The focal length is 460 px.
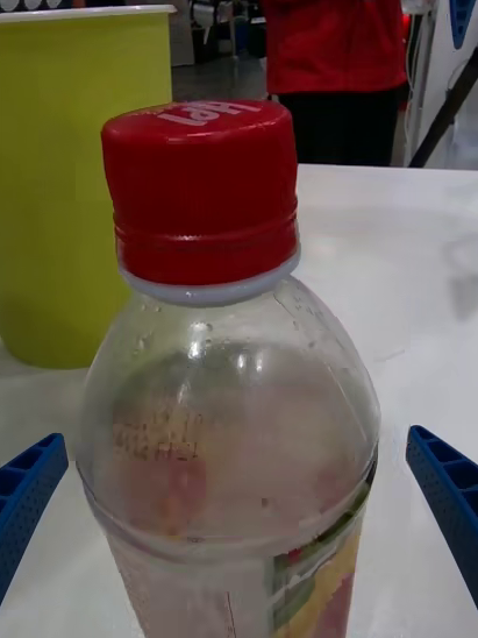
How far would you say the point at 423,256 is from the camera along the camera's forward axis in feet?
1.53

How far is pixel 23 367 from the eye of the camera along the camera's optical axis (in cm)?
36.4

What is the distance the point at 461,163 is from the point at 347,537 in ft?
7.97

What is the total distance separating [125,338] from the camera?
0.288 feet

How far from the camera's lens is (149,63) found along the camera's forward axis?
0.28m

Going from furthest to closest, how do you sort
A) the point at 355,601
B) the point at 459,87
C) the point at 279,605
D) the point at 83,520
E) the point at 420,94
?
1. the point at 420,94
2. the point at 459,87
3. the point at 83,520
4. the point at 355,601
5. the point at 279,605

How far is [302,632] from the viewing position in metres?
0.11

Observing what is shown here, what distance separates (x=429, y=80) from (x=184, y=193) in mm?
2625

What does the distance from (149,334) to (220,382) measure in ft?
0.05

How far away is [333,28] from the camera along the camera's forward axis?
1101 millimetres

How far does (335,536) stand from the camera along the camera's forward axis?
9.0 cm

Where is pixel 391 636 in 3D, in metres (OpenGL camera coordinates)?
(0.065, -0.134, -0.193)

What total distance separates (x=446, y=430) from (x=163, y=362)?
9.87 inches

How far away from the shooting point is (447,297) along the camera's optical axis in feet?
1.32

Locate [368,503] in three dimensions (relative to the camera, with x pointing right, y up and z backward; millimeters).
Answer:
(69, -99, -244)

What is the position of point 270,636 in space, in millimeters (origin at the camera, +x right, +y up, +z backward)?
(7, -72, -104)

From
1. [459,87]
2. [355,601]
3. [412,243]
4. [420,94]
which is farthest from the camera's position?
[420,94]

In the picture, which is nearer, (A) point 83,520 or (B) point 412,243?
(A) point 83,520

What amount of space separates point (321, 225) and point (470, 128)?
1947 millimetres

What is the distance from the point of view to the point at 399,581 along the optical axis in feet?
0.69

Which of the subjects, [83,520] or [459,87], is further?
[459,87]

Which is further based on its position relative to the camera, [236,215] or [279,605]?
[279,605]

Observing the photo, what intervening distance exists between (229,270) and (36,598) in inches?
8.76
